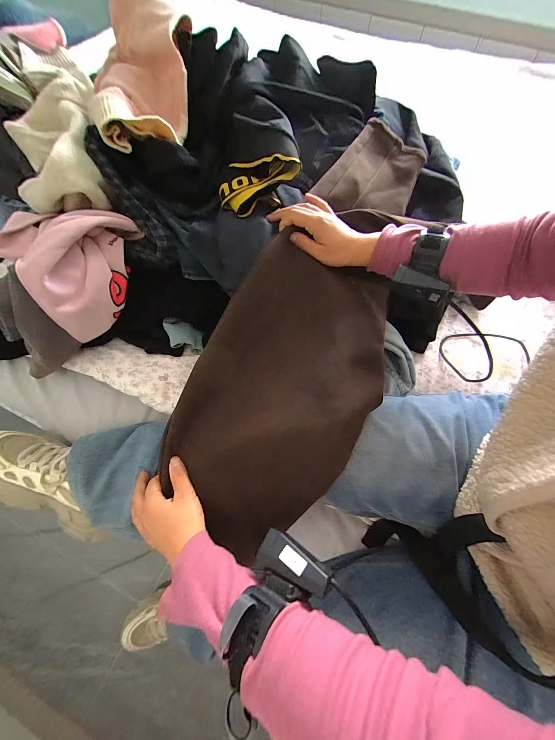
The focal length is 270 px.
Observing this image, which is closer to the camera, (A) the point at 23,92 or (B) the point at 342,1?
(A) the point at 23,92

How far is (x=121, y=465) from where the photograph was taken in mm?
422

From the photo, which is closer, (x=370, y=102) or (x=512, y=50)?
(x=370, y=102)

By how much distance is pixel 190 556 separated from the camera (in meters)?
0.27

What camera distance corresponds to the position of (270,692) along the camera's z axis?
0.18 m

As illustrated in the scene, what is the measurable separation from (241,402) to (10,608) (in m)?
0.97

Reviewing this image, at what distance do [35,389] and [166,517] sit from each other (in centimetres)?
36.8

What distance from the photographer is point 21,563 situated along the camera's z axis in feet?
2.49

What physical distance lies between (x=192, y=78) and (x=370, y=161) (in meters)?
0.34

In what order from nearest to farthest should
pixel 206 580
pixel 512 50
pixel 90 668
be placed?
pixel 206 580
pixel 90 668
pixel 512 50

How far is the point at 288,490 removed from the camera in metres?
0.31

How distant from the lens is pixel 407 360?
46.6 cm

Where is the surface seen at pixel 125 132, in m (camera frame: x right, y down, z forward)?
(-0.210, -0.328, 0.374)

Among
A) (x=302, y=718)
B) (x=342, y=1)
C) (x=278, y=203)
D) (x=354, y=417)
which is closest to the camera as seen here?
(x=302, y=718)

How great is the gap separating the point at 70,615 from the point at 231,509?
82.7 cm

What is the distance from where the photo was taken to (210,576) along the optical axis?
0.25 m

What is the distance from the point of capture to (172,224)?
0.43 m

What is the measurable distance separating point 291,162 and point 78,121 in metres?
0.31

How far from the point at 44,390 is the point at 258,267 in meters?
0.43

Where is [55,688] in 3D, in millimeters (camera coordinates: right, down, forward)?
(-539, 772, 655)

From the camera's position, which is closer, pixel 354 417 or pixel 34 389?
pixel 354 417

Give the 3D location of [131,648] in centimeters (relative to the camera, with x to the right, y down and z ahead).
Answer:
(-33.6, 64.2, 62.3)

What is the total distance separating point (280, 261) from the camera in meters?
0.39
